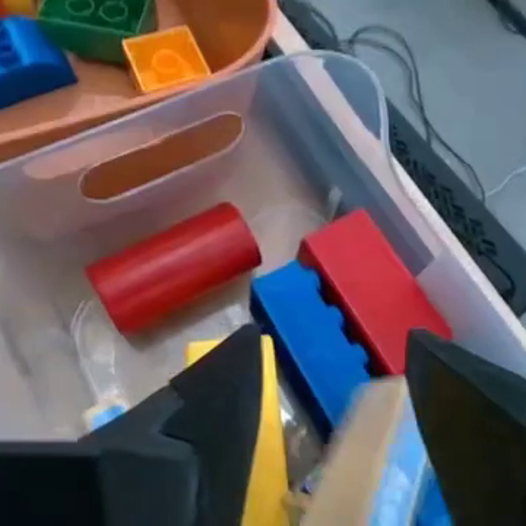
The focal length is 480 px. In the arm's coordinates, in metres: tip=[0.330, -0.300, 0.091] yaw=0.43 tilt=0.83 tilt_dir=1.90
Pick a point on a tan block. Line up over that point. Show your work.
Tan block: pixel (354, 437)
Where the gripper would land: (306, 392)
Gap right in the picture ≈ 0.011 m
Gap up in the picture ≈ -0.015 m
Picture right, in the arm's axes = (cos(yaw), sin(yaw)) = (cos(0.43), sin(0.43)) = (0.909, 0.417)
Picture up, in the arm's axes = (-sin(yaw), cos(yaw)) = (-0.417, 0.909)
Move = gap right × picture right + gap up × picture up = 0.011 × (0.909, 0.417) + (-0.015) × (-0.417, 0.909) = (0.016, -0.009) m
Goal = tip + move = (0.330, -0.300) + (0.016, -0.009) = (0.346, -0.309) m
Length of the move = √(0.016² + (-0.009)²) = 0.018 m
Lined up to begin with (within 0.02 m)? 0.018 < 0.02, so yes
